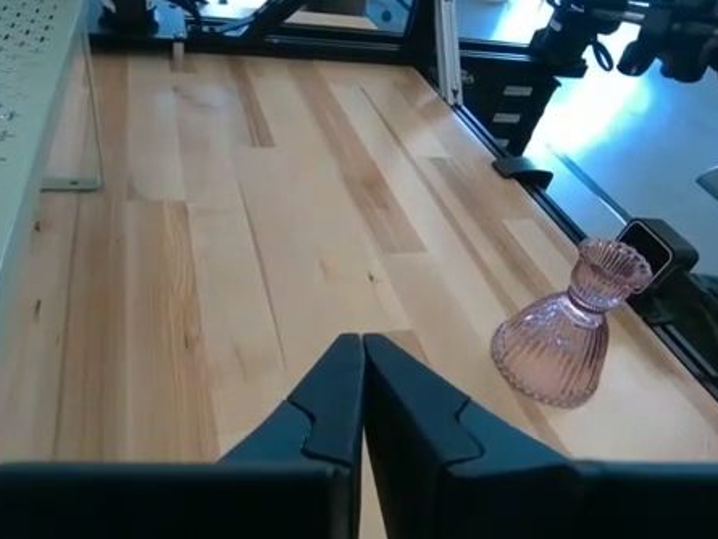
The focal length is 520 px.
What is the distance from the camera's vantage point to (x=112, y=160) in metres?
0.442

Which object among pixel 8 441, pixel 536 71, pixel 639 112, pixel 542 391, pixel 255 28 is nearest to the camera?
pixel 8 441

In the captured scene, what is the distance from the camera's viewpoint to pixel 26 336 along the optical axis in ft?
0.968

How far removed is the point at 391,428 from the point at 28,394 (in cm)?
26.8

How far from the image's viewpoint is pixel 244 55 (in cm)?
67.3

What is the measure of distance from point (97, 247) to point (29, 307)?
0.067 metres

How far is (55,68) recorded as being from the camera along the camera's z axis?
0.242 metres

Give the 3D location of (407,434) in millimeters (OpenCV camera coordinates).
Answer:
(6, 22, 71)

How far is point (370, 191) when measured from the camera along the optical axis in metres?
0.490

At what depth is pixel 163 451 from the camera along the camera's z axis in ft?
0.869

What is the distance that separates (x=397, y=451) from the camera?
3.01 inches

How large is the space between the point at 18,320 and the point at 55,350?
36 millimetres

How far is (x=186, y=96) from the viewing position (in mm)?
557

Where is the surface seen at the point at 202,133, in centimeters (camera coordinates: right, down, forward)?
(-15.5, -13.5, 50.6)

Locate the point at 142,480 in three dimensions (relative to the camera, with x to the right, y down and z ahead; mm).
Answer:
(-15, 14, 34)

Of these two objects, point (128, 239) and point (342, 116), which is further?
point (342, 116)

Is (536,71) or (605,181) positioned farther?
(605,181)

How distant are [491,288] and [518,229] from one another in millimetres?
97

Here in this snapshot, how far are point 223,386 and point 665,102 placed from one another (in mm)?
3729

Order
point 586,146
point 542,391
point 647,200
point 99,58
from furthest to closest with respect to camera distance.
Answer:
point 586,146 → point 647,200 → point 99,58 → point 542,391

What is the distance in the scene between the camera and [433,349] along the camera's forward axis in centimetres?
36.0

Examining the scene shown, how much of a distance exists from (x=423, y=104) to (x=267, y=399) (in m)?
0.482

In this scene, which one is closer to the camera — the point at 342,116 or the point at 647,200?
the point at 342,116
